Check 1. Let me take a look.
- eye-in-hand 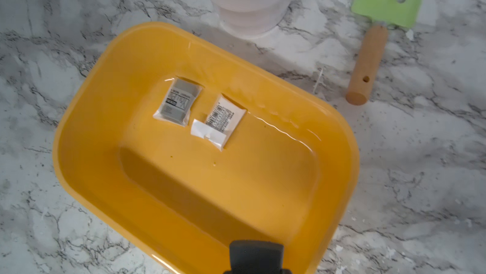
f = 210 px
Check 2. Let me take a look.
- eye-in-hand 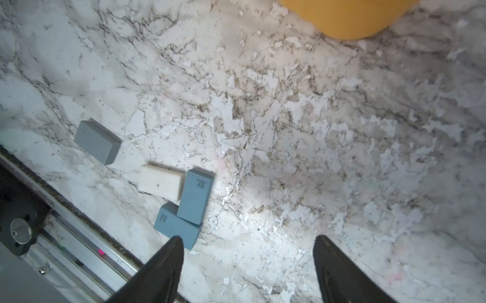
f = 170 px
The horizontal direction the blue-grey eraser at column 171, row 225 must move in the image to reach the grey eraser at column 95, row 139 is left.
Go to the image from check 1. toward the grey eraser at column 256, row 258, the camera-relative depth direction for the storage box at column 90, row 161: closer
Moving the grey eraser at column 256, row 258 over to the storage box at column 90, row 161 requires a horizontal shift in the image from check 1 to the left.
